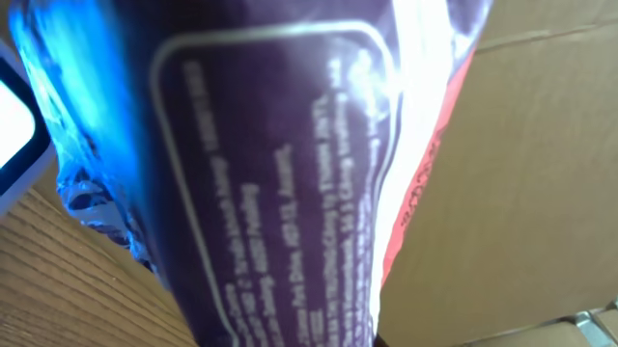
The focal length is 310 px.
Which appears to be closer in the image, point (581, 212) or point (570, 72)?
point (570, 72)

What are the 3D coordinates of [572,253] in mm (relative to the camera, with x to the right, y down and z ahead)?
(398, 121, 465)

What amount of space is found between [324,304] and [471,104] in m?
0.247

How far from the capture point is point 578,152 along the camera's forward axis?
1.040ft

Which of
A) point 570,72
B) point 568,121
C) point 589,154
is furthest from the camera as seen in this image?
point 589,154

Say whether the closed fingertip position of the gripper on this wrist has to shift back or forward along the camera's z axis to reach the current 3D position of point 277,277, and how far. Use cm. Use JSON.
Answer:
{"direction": "back", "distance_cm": 3.4}

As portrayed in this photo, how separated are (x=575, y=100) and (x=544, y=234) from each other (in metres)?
0.220

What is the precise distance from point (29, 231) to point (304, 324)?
223mm

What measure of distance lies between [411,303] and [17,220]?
48.1cm

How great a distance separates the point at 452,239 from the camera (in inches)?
15.16

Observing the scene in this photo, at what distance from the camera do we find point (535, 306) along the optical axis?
1.903ft

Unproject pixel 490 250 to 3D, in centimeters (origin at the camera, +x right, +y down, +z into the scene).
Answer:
(24.7, 10.5, 41.8)

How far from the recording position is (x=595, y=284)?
0.563 m

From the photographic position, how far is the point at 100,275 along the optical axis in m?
0.250

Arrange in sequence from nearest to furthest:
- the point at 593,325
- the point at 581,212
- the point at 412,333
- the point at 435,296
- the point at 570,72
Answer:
the point at 570,72
the point at 581,212
the point at 435,296
the point at 412,333
the point at 593,325

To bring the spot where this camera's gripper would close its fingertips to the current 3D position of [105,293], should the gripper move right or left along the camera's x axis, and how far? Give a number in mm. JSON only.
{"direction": "left", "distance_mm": 161}

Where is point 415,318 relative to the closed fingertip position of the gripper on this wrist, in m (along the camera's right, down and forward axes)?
(0.184, 0.212, 0.430)

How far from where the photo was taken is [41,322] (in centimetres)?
19.1

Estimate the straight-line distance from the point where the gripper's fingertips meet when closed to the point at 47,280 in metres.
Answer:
0.204

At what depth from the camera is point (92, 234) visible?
0.251 m

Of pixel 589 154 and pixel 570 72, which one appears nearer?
pixel 570 72

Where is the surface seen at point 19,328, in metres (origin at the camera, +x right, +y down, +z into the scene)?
(-0.164, 0.089, 0.178)

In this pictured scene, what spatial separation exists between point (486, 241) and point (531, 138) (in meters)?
0.164

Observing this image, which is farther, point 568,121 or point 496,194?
point 496,194

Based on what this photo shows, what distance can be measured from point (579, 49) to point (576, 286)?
51.5 centimetres

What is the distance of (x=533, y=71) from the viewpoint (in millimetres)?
244

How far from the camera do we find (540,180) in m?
0.337
